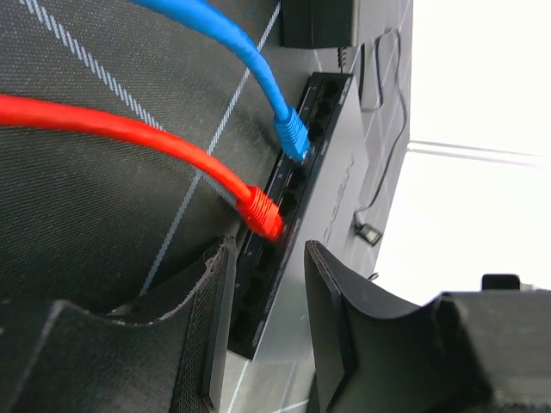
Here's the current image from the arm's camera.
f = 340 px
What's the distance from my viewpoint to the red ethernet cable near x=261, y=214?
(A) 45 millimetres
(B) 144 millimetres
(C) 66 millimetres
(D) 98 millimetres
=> (B) 144 millimetres
